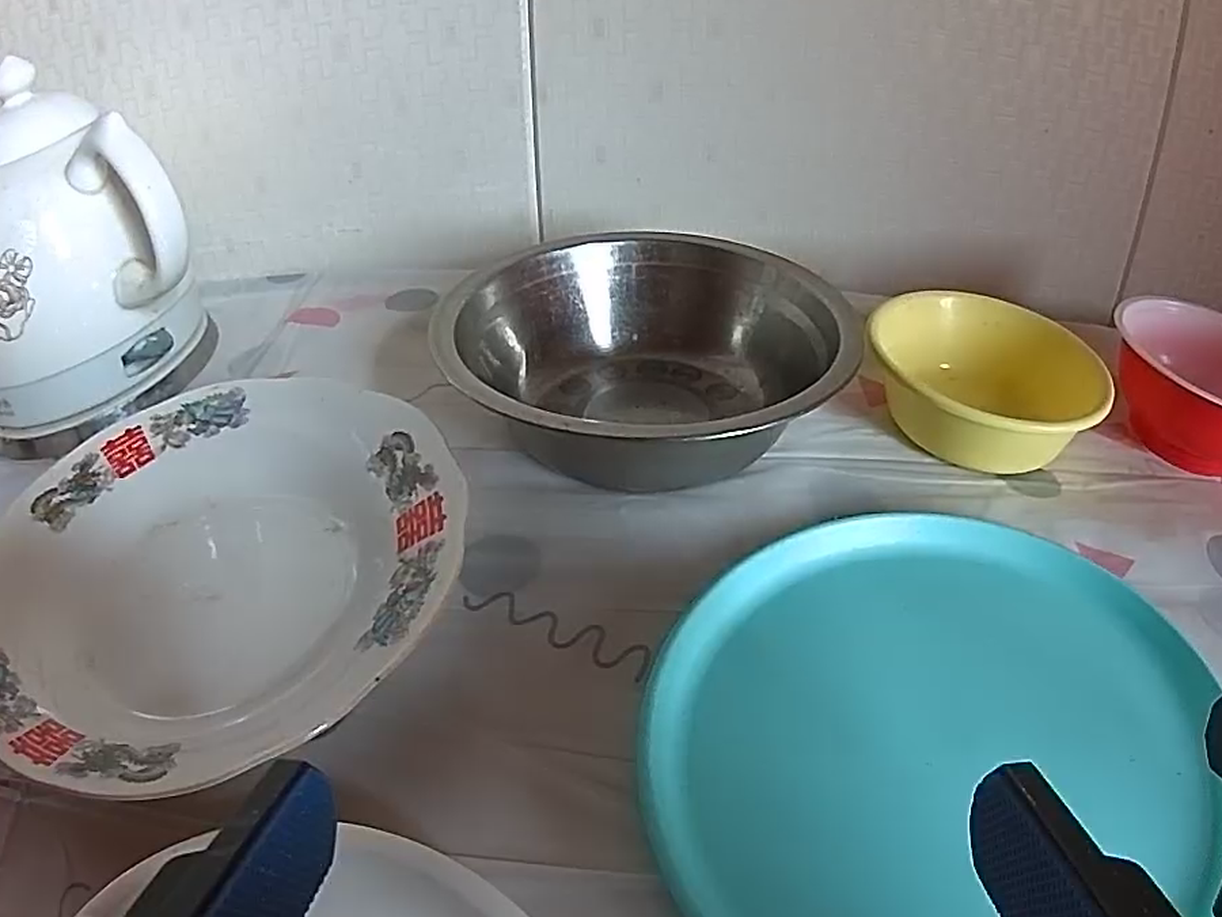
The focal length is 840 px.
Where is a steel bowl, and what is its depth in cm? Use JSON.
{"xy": [630, 357], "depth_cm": 40.4}
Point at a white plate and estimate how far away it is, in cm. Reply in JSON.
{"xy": [208, 584], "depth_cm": 28.3}
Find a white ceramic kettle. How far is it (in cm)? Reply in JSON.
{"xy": [64, 290], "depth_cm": 30.8}
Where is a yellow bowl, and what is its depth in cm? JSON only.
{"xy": [993, 387], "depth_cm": 38.8}
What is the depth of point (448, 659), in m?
0.266
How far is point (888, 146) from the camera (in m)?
0.439
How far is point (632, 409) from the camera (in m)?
0.372
